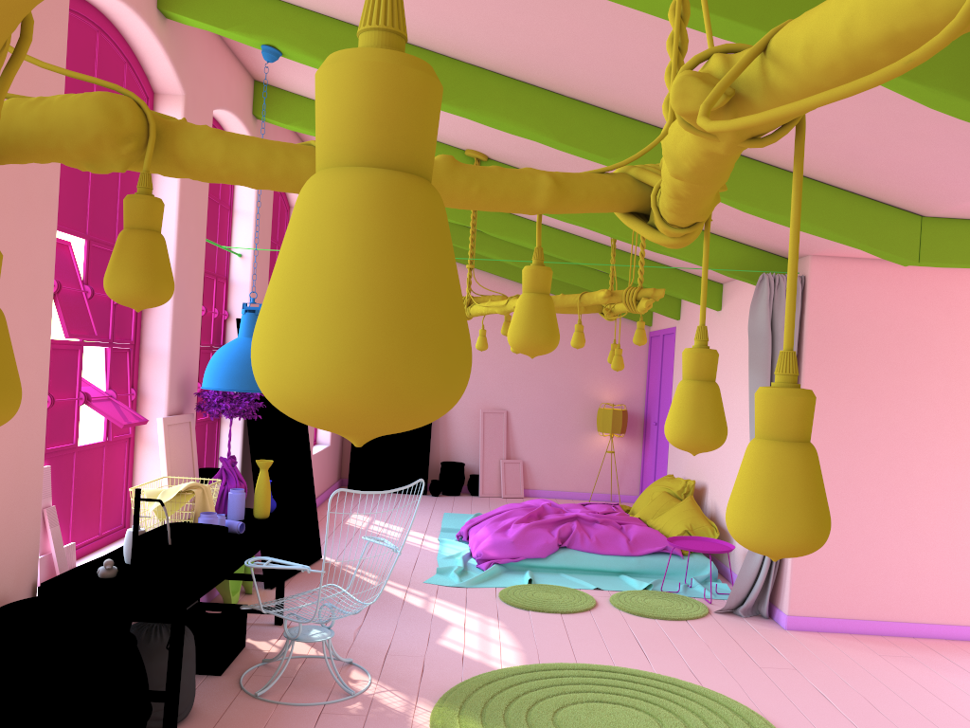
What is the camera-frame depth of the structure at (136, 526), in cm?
420.5
